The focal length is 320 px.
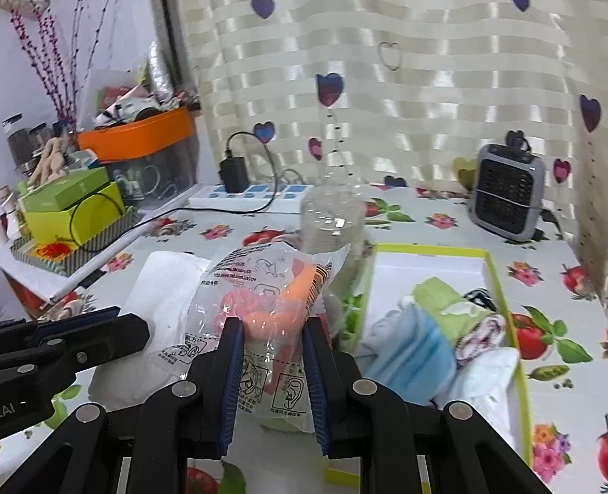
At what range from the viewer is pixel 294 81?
0.562 m

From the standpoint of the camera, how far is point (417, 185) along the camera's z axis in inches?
24.00

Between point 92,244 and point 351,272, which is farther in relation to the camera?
point 92,244

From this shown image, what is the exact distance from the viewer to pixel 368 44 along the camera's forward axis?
458mm

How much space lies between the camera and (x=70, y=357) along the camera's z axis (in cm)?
9.7

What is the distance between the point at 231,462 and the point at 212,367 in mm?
182

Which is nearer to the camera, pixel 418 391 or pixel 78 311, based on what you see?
pixel 418 391

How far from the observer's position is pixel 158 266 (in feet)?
0.563

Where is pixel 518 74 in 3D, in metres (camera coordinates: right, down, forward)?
(0.385, -0.295, 0.402)

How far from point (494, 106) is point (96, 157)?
86.1 cm

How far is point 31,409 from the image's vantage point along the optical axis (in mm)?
60

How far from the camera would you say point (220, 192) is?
64.3cm

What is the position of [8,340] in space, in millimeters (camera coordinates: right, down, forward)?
(-150, 49, 105)

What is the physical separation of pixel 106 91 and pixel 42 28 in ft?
1.557

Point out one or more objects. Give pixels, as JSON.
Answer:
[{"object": "clear earplug packet", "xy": [266, 294]}, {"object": "counter", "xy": [554, 293]}]

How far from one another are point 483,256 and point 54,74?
116.1 centimetres

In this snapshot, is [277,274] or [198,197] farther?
[198,197]

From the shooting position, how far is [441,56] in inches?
17.79
